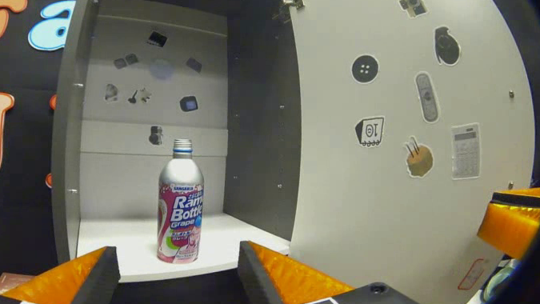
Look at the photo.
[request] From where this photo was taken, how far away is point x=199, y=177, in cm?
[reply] 33.1 centimetres
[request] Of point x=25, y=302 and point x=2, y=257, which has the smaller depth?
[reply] point x=25, y=302
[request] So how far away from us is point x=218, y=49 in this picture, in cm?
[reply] 63.4 centimetres
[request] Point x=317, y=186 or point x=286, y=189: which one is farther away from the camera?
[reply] point x=286, y=189
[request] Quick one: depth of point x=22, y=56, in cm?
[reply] 41.9 centimetres
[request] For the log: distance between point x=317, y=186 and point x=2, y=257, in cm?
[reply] 85.5 centimetres
